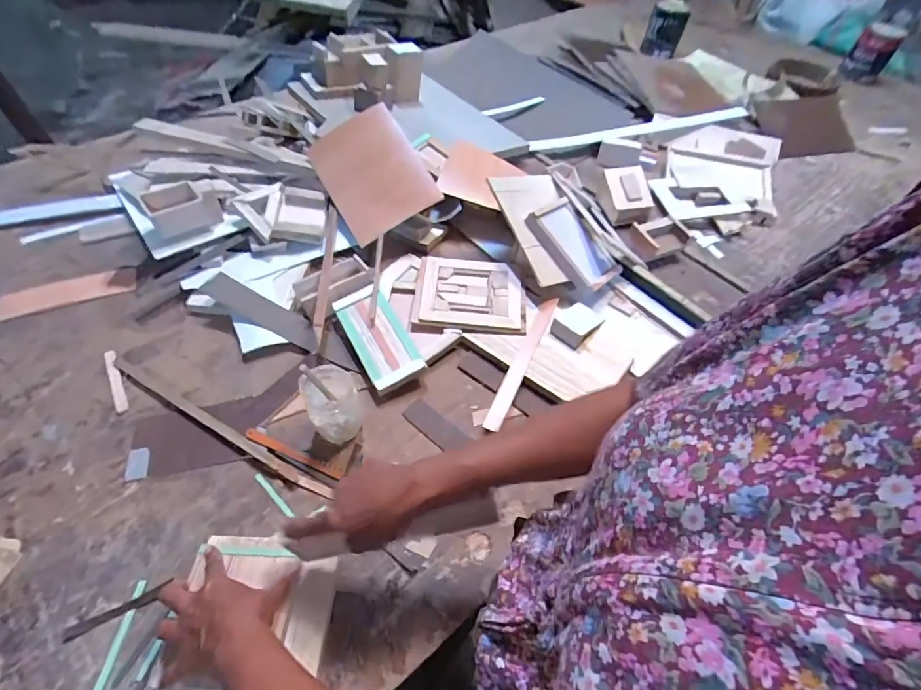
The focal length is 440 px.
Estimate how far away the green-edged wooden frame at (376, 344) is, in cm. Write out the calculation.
Endpoints: (351, 294), (402, 385)
True span ≈ 15.5 cm
Span in pixels = √((402 − 351)² + (385 − 294)²) = 104 px
Depth = focal length × true span / span in pixels = 440 × 15.5 / 104 = 65.6 cm
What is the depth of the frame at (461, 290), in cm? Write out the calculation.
Endpoints: (415, 292), (523, 302)
True span ≈ 17.7 cm
Span in pixels = √((523 − 415)² + (302 − 292)²) = 108 px
Depth = focal length × true span / span in pixels = 440 × 17.7 / 108 = 72.1 cm
